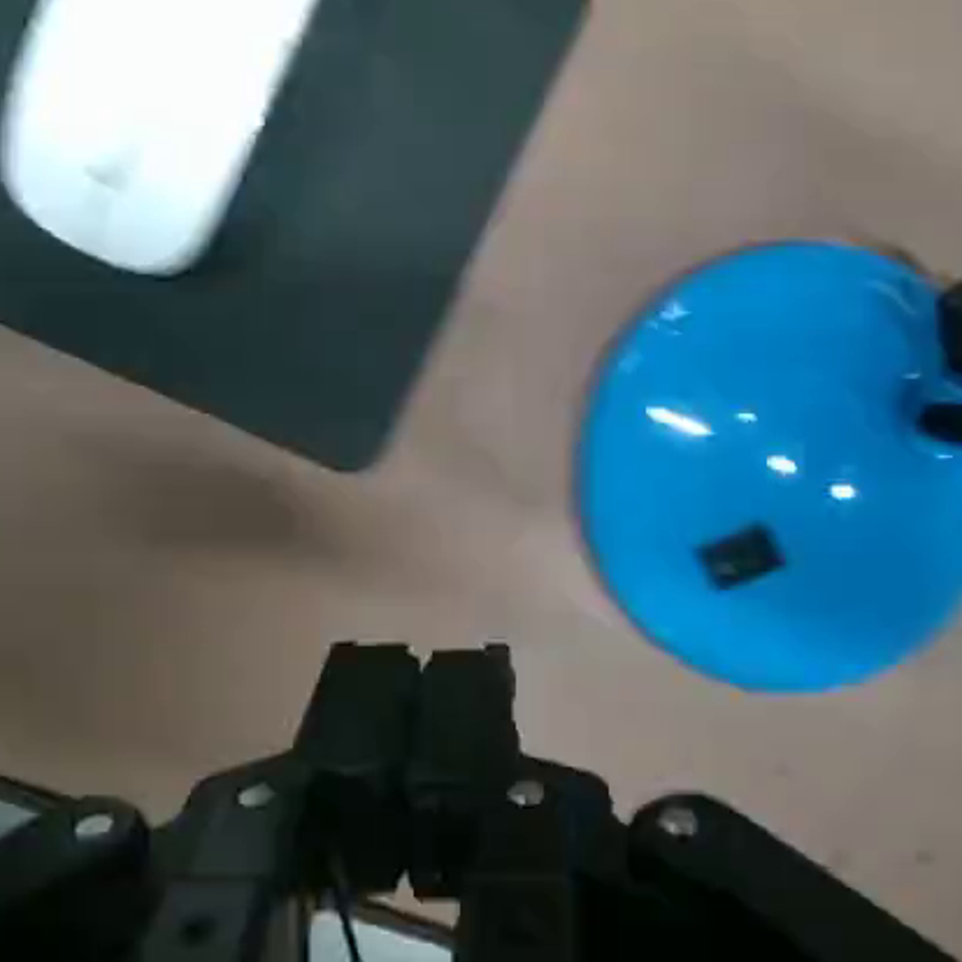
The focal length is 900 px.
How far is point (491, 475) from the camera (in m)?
0.269
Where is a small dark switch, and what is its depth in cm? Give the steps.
Position in the image: (733, 556)
Edges: (707, 571), (775, 542)
Apparent span = sqrt((775 - 707)^2 + (571 - 542)^2) = 74 px
Real span ≈ 2.0 cm
Depth = focal length * real span / apparent span = 900 * 2.0 / 74 = 24.3 cm
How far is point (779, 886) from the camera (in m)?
0.087
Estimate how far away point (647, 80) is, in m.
0.265
